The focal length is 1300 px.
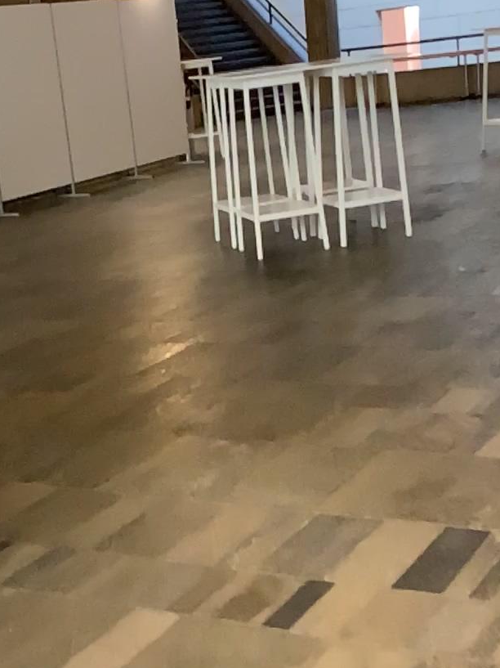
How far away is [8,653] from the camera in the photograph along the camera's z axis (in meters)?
3.22

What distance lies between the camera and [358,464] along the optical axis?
4380 millimetres

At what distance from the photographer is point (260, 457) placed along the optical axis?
4522mm

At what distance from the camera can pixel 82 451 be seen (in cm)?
473

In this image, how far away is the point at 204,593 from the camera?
3.49 metres
